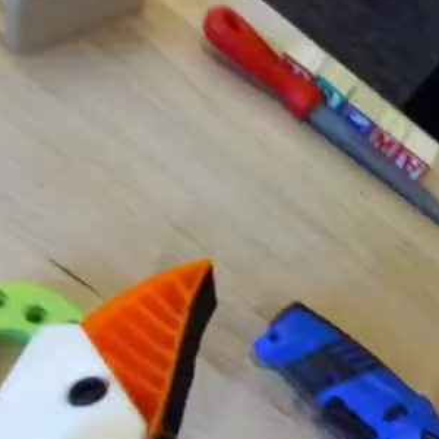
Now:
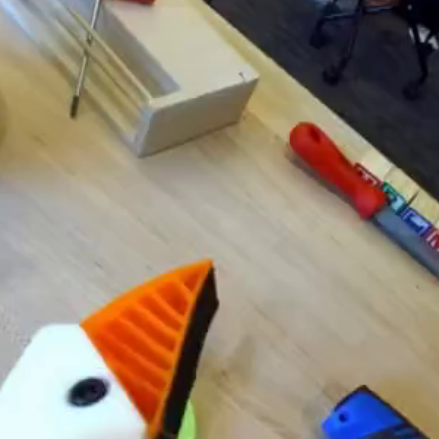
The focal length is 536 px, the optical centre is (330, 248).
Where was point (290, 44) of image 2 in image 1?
out of view
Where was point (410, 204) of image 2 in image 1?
[349, 99]
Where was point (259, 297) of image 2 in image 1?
[176, 212]
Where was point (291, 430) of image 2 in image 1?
[221, 355]
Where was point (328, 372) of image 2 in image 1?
[260, 289]
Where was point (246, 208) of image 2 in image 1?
[157, 112]
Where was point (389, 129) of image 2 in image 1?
[349, 34]
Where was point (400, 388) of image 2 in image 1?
[341, 301]
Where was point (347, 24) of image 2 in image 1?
out of view
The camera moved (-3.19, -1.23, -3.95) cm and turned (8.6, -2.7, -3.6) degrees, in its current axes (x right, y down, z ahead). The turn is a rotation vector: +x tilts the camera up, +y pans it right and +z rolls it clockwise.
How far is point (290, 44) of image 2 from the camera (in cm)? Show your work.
Same point in image 1: out of view, so can't triangulate
Estimated depth ≈ 229.6 cm
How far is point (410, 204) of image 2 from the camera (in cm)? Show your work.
Same point in image 1: (349, 99)
Lens distortion: small
Without the rotation = (349, 99) rotated by (-8.6, 2.7, 3.6) degrees = (380, 185)
Disparity in x = 380 - 410 = -30 px
Pixels from centre = 380 - 330 = 50 px
Depth = (focal length * move right - pixels from centre * move ahead) / disparity = (536 * (-3.19) - 50 * (-3.95)) / (-30) = (-1709.84 - (-197.5)) / (-30) = -1512.34 / (-30) = 50.4 cm
